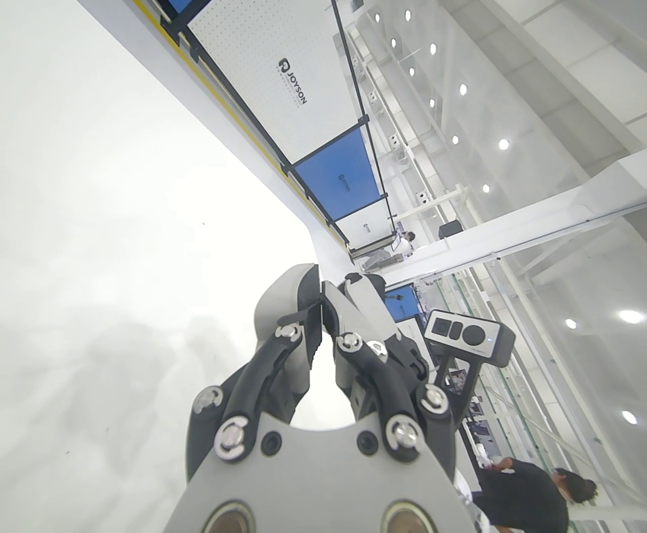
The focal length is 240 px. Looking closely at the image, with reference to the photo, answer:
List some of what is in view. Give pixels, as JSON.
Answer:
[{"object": "thin black zip tie", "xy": [297, 318]}]

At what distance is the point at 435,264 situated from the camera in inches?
121.09

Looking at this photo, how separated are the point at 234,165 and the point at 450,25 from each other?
521.9 cm

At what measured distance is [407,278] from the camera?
3.31 metres

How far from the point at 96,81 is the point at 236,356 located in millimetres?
339

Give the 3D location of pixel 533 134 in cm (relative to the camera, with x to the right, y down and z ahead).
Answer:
(272.0, -185.3, 278.3)

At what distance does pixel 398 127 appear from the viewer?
4.78m

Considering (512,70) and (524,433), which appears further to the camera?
(524,433)

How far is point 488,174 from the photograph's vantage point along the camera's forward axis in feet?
12.38

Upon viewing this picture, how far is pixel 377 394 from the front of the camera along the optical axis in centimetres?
7.2

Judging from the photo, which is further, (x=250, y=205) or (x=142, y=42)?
(x=142, y=42)

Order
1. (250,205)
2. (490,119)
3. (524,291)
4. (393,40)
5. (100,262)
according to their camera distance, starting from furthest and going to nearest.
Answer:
1. (393,40)
2. (524,291)
3. (490,119)
4. (250,205)
5. (100,262)

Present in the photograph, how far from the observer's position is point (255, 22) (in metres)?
1.47

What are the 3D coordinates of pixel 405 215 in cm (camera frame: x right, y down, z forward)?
(164.2, -121.0, 427.8)

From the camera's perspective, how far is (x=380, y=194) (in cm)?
311.5

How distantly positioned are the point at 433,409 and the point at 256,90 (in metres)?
2.38

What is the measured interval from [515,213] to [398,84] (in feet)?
13.52

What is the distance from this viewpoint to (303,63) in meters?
1.70
